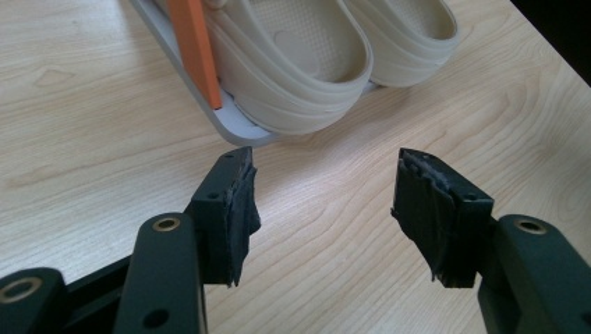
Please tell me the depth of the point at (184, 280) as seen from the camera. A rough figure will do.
0.05 meters
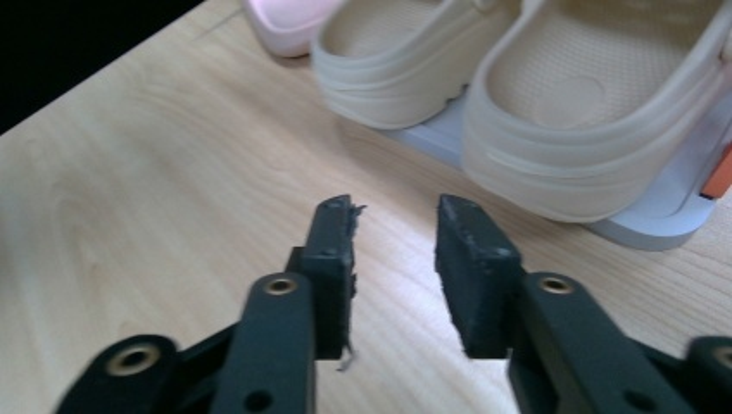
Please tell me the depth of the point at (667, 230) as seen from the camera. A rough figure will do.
0.16 meters
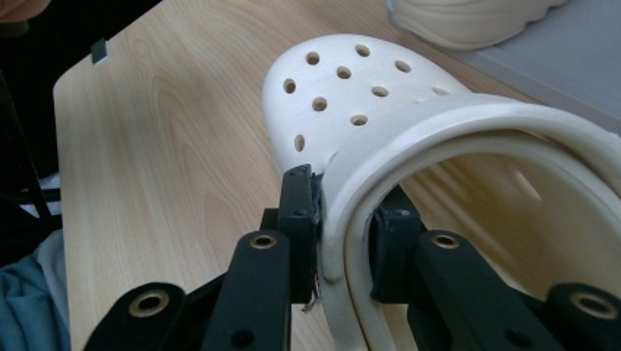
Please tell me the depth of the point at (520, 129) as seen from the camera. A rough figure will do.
0.08 meters
